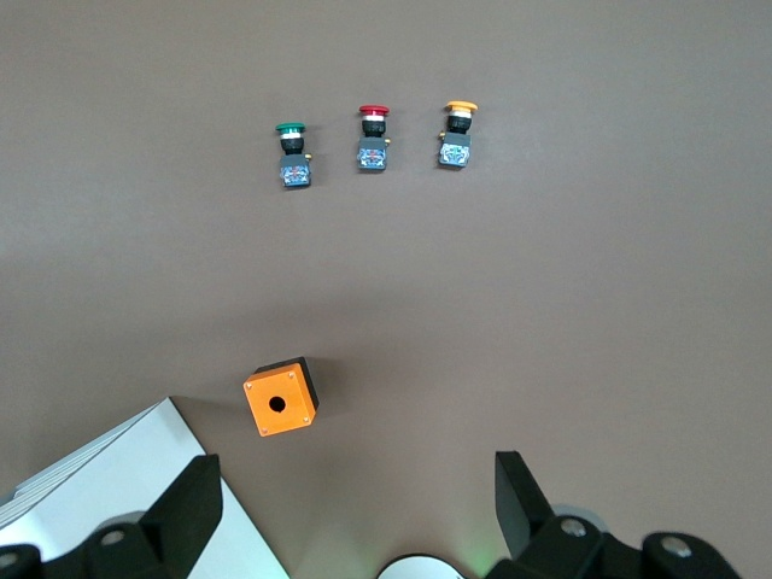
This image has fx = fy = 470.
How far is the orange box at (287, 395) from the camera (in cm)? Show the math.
True span ≈ 8.4 cm
Opposite edges: (250, 406), (313, 388)
Span in the image = √((313 - 250)² + (406 - 388)²) = 66 px
Distance = focal length × true span / span in the image = 470 × 8.4 / 66 = 59.8 cm
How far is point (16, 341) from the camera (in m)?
0.667
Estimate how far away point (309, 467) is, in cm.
69.2
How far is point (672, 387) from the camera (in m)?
0.657
